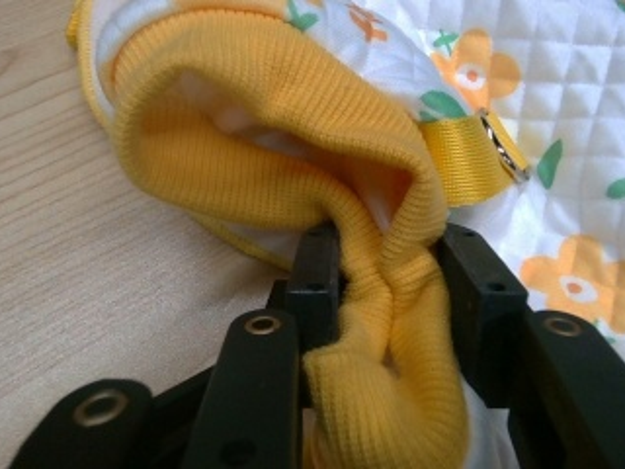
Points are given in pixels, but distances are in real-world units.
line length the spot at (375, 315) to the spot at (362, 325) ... 0.5 cm.
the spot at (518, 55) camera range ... 11.8 cm.
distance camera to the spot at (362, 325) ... 8.0 cm.
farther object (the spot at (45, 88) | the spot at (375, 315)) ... The spot at (45, 88).
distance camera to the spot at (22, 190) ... 11.7 cm.
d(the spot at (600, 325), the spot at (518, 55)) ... 7.8 cm.
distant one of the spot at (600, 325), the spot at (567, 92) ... The spot at (567, 92).
